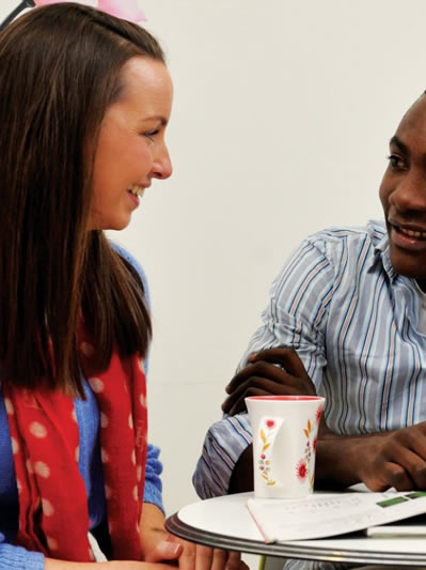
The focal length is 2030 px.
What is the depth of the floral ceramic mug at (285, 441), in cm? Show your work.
Endpoints: (285, 396), (285, 498)
Actual size ~ 10.7 cm
Size in the image = 498 - 396 = 102 px
Depth = focal length * actual size / size in the image = 2030 * 10.7 / 102 = 213.0 cm
